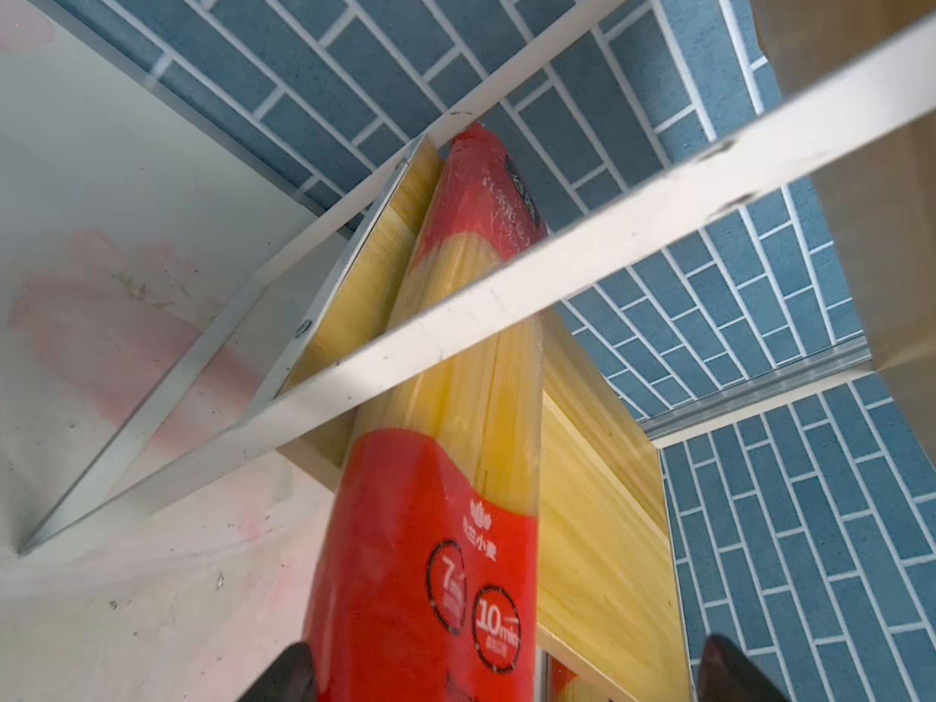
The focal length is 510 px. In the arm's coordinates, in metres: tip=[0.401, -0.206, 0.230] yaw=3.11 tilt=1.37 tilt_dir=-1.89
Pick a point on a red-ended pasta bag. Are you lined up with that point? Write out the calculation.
Red-ended pasta bag: pixel (425, 576)
Going straight down, the gripper lands at: (386, 672)
Error right in the picture: about 0.005 m
Error up in the picture: about 0.020 m
Picture right, in the arm's axes = (cos(yaw), sin(yaw)) = (cos(3.11), sin(3.11)) = (-1.000, 0.032)
Picture up, in the arm's axes = (-sin(yaw), cos(yaw)) = (-0.032, -1.000)
Move = error right * picture right + error up * picture up = 0.005 * (-1.000, 0.032) + 0.020 * (-0.032, -1.000) = (-0.006, -0.020) m
New position = tip + move = (0.401, -0.206) + (-0.006, -0.020) = (0.395, -0.226) m
Length of the move = sqrt((-0.006)^2 + (-0.020)^2) = 0.021 m
Lined up (within 0.02 m)? 0.021 >= 0.02, so no
